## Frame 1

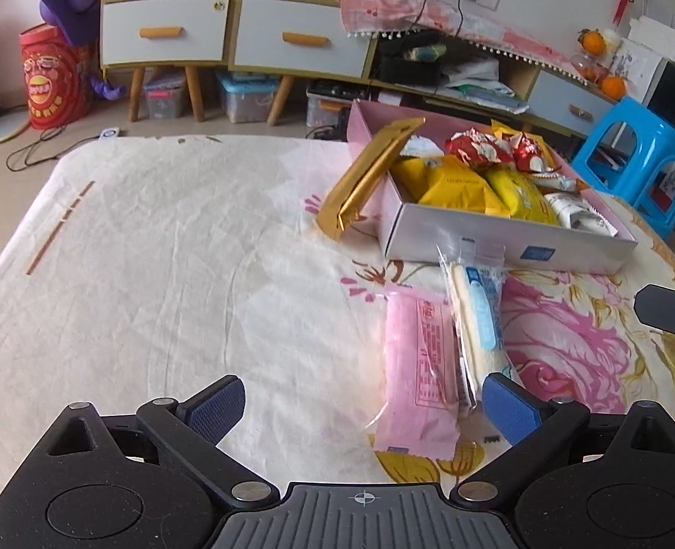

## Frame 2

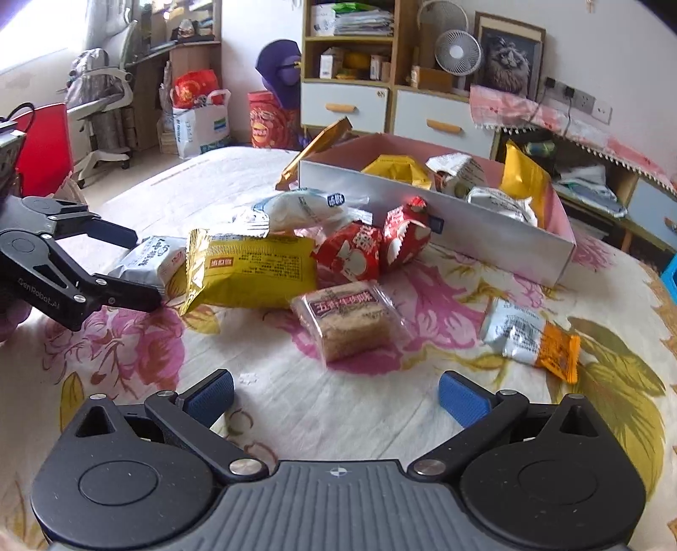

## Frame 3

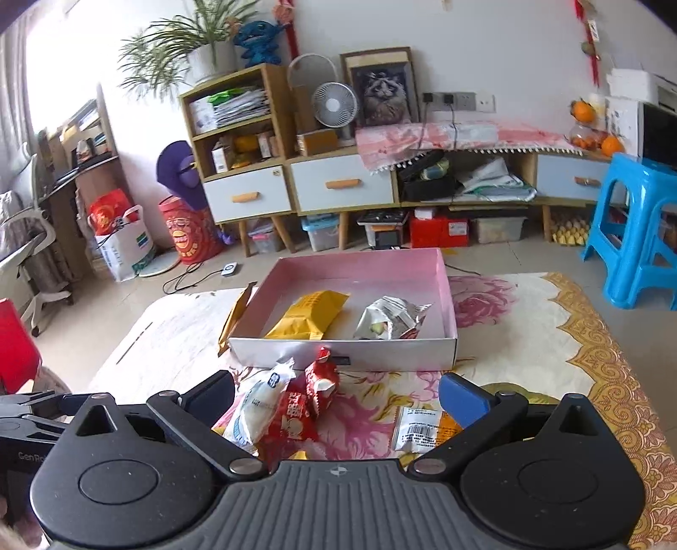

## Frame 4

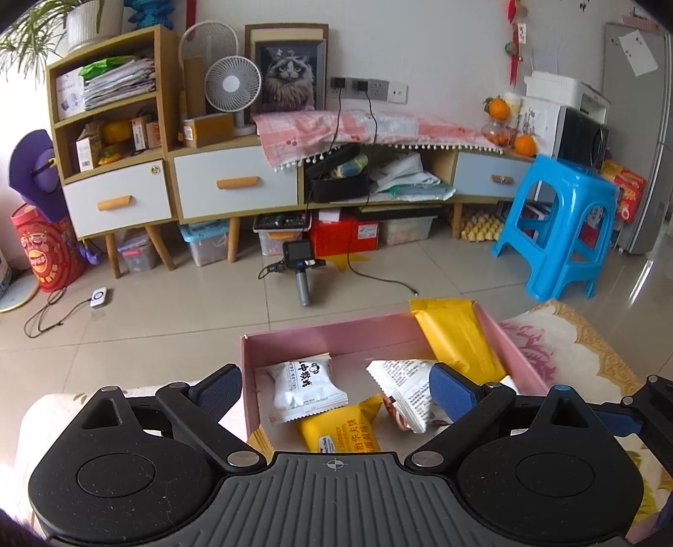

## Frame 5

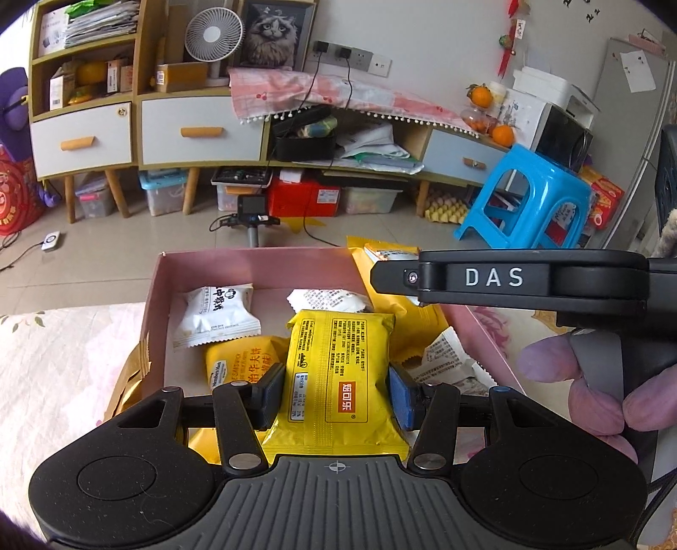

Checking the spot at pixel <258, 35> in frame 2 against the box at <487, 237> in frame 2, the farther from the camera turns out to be the spot at pixel <258, 35> in frame 2.
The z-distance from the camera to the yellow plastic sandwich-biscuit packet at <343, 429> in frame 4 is 20.5 cm.
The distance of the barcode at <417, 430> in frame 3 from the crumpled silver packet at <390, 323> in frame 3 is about 11.5 cm.
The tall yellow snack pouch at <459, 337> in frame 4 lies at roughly 27.9 cm from the camera.
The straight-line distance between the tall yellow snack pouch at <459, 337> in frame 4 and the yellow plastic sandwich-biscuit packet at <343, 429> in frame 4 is 14.3 cm.
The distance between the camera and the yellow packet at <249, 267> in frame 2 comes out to 17.9 cm.
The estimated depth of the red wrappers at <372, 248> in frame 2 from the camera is 20.2 cm.
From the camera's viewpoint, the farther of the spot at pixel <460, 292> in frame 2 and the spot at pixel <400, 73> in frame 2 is the spot at pixel <400, 73> in frame 2.
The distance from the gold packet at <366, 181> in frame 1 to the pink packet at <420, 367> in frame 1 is 13.1 cm.
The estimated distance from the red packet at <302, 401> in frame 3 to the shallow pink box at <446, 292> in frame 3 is 21.6 cm.
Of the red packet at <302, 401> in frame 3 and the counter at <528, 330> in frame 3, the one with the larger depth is the counter.
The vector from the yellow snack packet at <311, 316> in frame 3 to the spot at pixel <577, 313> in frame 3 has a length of 35.4 cm.
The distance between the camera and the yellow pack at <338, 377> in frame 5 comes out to 13.2 cm.
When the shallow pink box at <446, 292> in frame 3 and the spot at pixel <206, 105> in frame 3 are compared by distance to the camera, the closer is the shallow pink box at <446, 292> in frame 3.
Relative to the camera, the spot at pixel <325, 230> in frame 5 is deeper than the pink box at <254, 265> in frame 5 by 74.8 cm.
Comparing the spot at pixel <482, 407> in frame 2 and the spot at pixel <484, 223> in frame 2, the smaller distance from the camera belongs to the spot at pixel <482, 407> in frame 2.
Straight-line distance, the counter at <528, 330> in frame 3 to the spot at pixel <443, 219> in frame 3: 86.5 cm.
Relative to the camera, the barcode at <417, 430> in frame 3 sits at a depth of 25.1 cm.
